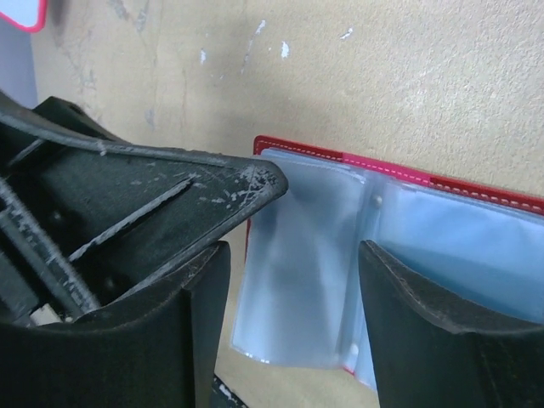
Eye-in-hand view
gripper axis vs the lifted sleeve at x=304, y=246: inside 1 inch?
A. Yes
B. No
A. Yes

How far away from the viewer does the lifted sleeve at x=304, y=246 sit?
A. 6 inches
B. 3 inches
A. 6 inches

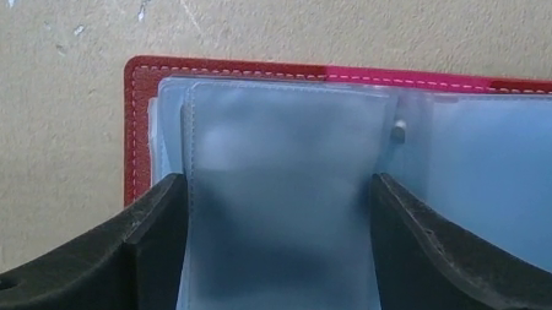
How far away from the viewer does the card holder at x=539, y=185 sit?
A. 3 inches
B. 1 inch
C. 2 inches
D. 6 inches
D. 6 inches

